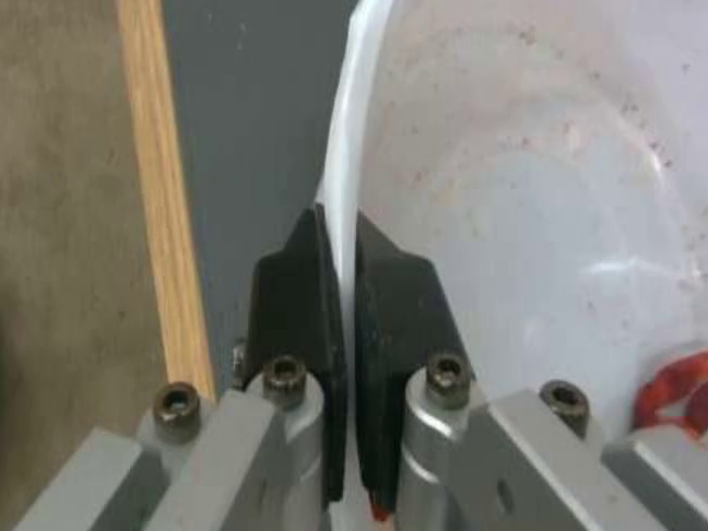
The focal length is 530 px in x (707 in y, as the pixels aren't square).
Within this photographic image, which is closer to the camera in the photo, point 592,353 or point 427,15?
point 427,15

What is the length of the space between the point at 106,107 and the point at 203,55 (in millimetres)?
862

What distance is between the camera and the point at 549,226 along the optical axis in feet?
0.707

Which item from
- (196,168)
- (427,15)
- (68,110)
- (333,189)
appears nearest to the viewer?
(333,189)

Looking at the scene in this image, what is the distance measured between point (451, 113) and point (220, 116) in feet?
0.297

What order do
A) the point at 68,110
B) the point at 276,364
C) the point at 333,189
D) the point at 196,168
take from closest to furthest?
1. the point at 276,364
2. the point at 333,189
3. the point at 196,168
4. the point at 68,110

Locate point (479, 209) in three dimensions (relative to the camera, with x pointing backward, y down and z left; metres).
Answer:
(-0.205, -0.016, -0.046)

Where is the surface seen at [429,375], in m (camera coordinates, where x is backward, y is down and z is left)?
(-0.090, 0.014, -0.012)

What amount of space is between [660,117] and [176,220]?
193 millimetres

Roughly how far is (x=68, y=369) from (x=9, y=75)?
42.6 cm

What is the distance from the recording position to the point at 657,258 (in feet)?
0.737

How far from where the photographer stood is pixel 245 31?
0.214 metres

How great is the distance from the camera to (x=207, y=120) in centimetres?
20.9

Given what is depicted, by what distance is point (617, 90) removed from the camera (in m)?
0.214

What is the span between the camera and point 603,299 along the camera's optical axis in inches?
8.74

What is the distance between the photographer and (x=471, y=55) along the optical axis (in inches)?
7.51

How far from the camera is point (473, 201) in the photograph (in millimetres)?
204

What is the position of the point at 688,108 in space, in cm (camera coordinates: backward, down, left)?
(-21.4, -4.5, -12.5)

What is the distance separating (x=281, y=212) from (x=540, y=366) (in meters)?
0.110

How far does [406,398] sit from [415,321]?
0.57 inches

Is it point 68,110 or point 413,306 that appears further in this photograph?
point 68,110

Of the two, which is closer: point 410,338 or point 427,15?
point 410,338

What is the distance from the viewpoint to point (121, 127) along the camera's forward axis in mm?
957
